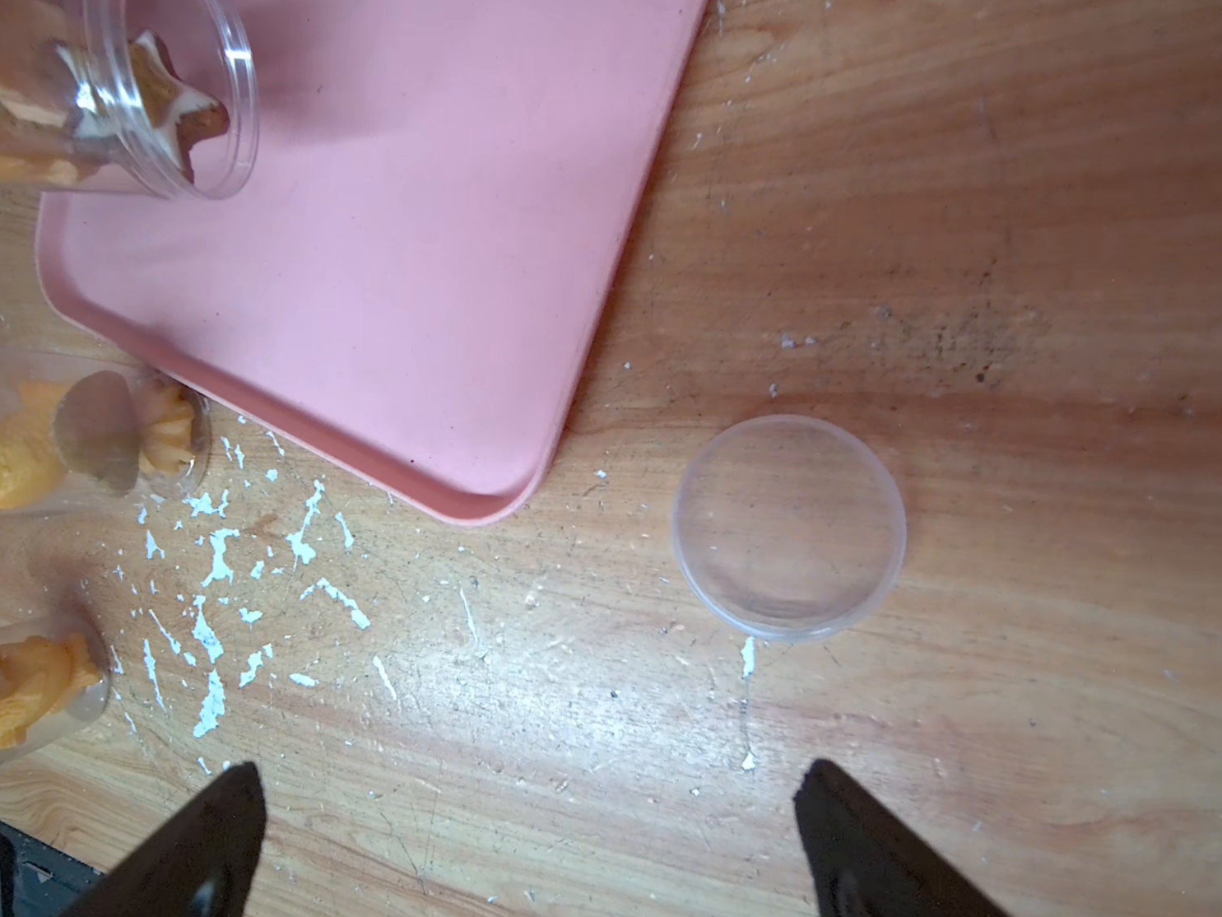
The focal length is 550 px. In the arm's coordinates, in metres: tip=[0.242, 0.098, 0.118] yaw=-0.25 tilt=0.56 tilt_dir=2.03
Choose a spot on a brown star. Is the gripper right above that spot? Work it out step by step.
Brown star: pixel (188, 120)
Going straight down, the gripper lands at: (650, 620)
Error right in the picture: about -0.151 m
Error up in the picture: about 0.160 m
Picture right, in the arm's axes = (cos(yaw), sin(yaw)) = (cos(-0.25), sin(-0.25)) = (0.969, -0.247)
Picture up, in the arm's axes = (-sin(yaw), cos(yaw)) = (0.247, 0.969)
Move = error right * picture right + error up * picture up = -0.151 * (0.969, -0.247) + 0.160 * (0.247, 0.969) = (-0.107, 0.192) m
New position = tip + move = (0.242, 0.098) + (-0.107, 0.192) = (0.135, 0.290) m
Length of the move = sqrt((-0.107)^2 + 0.192^2) = 0.220 m
Lined up (within 0.02 m)? 0.220 >= 0.02, so no
